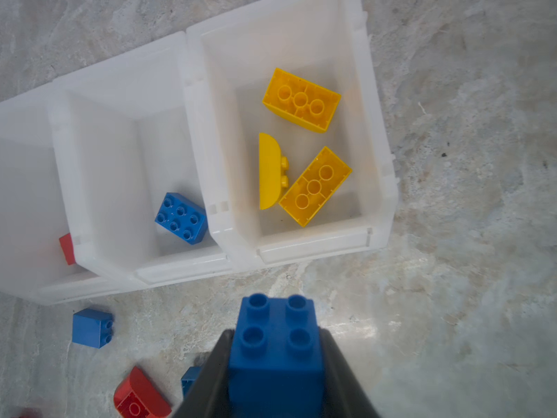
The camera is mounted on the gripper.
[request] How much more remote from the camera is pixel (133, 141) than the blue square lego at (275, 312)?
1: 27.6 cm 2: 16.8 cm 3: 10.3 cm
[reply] 2
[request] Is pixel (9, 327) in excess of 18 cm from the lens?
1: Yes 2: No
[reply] 1
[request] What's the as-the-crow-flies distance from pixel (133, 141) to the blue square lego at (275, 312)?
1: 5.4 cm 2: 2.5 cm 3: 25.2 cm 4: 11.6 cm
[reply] 3
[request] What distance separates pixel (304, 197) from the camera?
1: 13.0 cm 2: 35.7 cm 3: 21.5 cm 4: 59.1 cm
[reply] 3
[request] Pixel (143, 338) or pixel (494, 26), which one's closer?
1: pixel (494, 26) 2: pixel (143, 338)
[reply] 1
